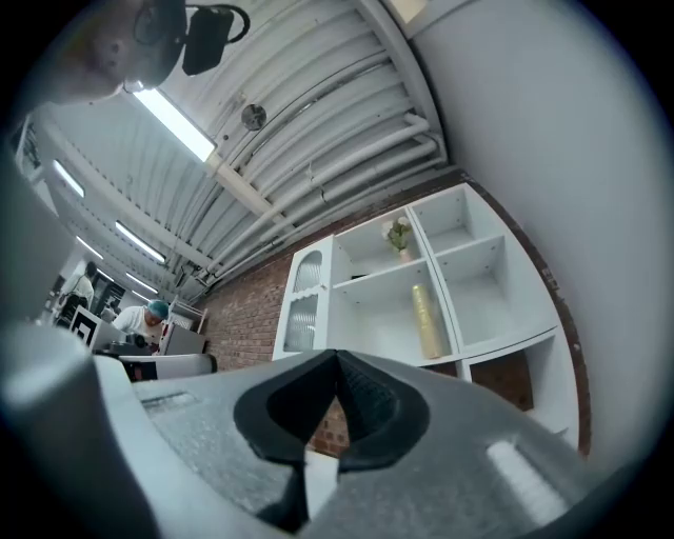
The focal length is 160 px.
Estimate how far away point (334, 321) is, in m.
0.653
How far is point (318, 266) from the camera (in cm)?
86.9
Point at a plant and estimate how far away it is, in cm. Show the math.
Pixel: (396, 231)
Edges: (393, 220), (402, 249)
Size in the image = sqrt((402 - 393)^2 + (249 - 220)^2) = 30 px
Physical size: about 15.0 cm
Distance = focal length * physical size / size in the image = 160 * 15.0 / 30 = 80.0 cm
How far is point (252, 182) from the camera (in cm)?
174.8
